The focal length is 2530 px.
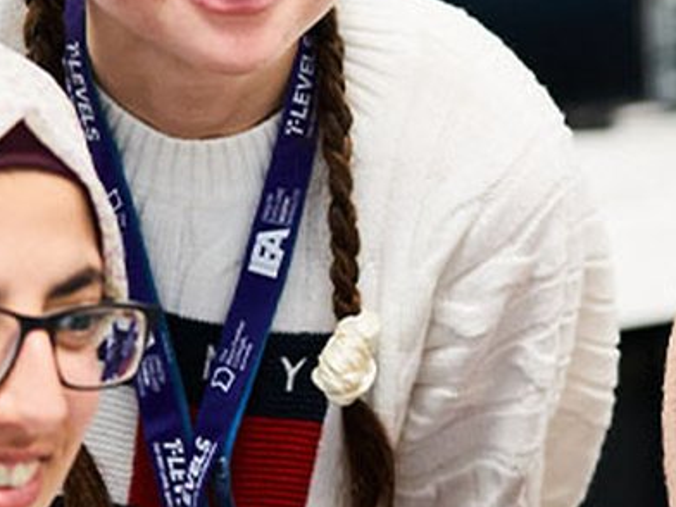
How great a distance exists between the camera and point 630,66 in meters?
2.65

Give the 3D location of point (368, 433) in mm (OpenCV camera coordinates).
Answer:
(16, 97, 1368)

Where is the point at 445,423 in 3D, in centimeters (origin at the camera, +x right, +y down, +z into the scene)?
(6, 10, 142)

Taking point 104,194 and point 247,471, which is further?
point 247,471

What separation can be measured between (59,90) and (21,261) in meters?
0.10

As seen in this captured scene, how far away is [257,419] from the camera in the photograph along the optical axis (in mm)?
1337

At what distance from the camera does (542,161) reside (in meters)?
1.40

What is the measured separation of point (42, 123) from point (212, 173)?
1.27 ft

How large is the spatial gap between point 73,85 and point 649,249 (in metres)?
0.66

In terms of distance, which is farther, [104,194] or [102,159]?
[102,159]

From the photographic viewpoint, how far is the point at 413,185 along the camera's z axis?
137 centimetres

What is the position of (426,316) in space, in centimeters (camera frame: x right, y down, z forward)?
(5, 3, 137)

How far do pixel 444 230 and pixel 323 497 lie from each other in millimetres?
160

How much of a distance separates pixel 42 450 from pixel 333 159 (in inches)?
18.3

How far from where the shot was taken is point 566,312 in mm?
1428

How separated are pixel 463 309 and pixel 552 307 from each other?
6cm

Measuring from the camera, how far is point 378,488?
1390 mm

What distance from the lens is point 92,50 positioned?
1.33 m

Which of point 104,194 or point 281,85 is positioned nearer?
point 104,194

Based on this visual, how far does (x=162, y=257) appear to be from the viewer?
4.34 ft

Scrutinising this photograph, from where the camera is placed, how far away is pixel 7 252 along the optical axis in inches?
36.2
